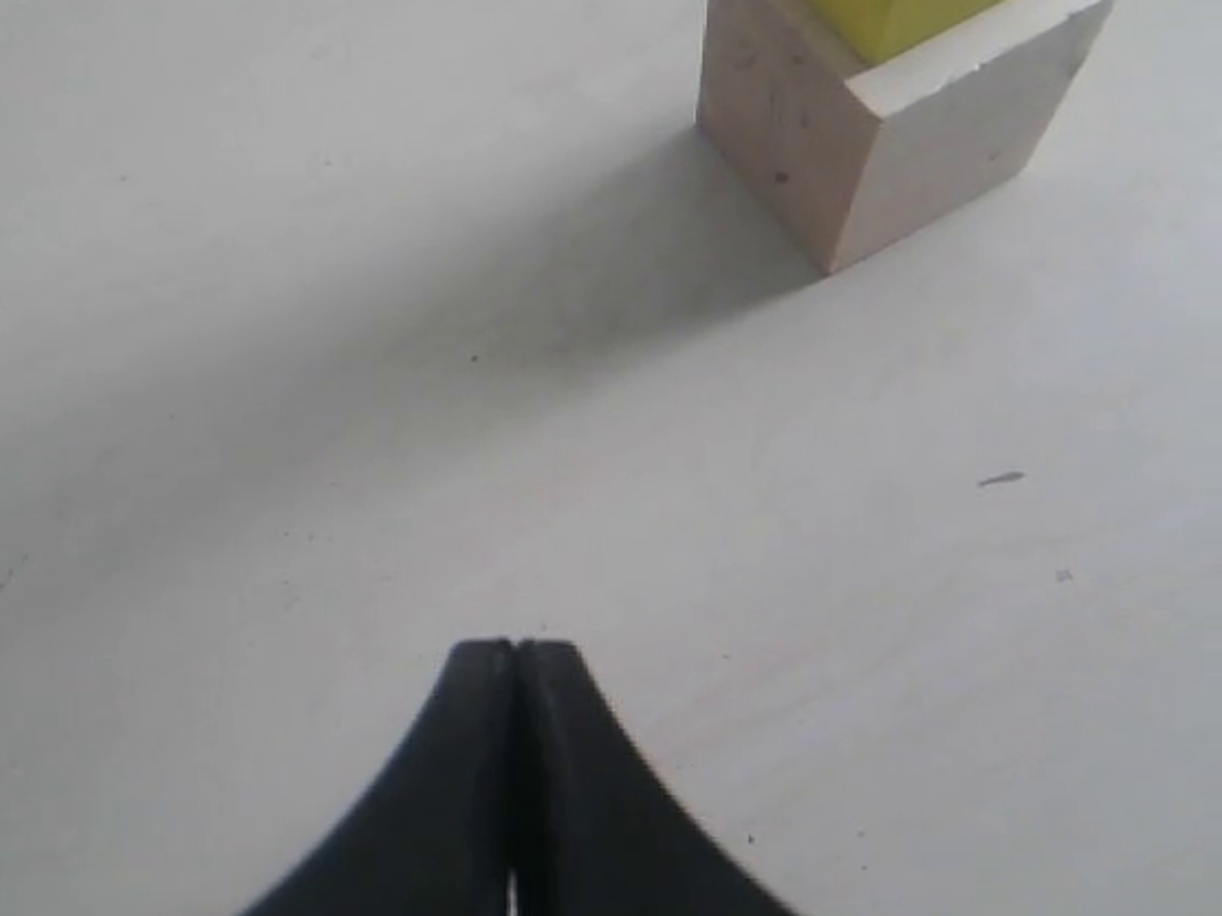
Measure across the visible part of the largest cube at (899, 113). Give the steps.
Actual size: about 11.1 cm
Opposite edges: (699, 113), (1055, 113)
Size in the image = 1055 - 699 = 356 px
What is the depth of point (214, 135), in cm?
40.9
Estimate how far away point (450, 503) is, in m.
0.34
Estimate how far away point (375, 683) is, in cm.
32.1
